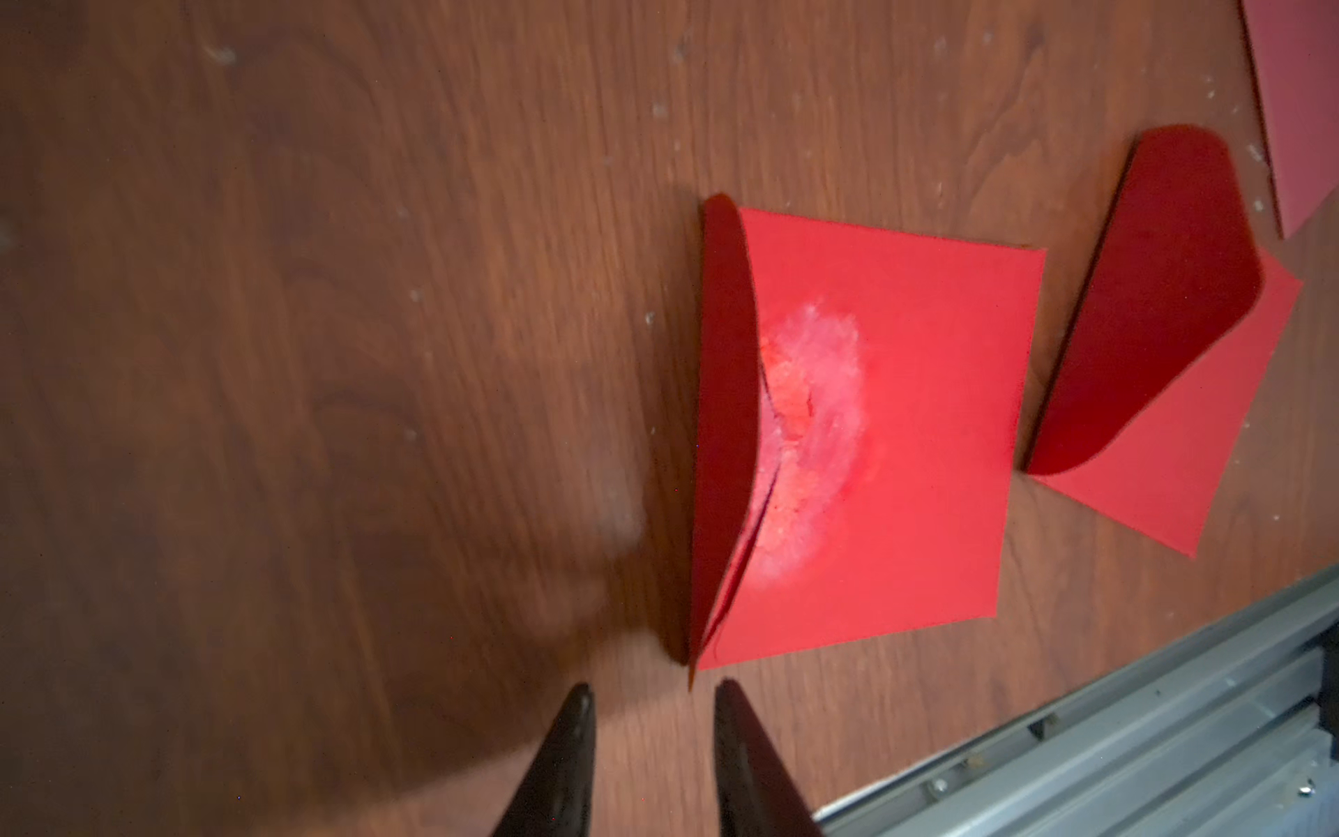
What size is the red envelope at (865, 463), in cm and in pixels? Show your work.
True span ≈ 10.7 cm
Edge pixels: (860, 638), (874, 229)
Span in the image = √((874 − 860)² + (638 − 229)²) = 409 px
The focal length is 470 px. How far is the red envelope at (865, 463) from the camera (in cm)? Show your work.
Depth = focal length × true span ÷ span in the image = 470 × 10.7 ÷ 409 = 12.3 cm
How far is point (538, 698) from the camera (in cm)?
11.0
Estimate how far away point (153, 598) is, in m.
0.087
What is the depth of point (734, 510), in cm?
10.2
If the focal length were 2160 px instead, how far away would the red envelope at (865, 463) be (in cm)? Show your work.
Depth = focal length × true span ÷ span in the image = 2160 × 10.7 ÷ 409 = 56.5 cm
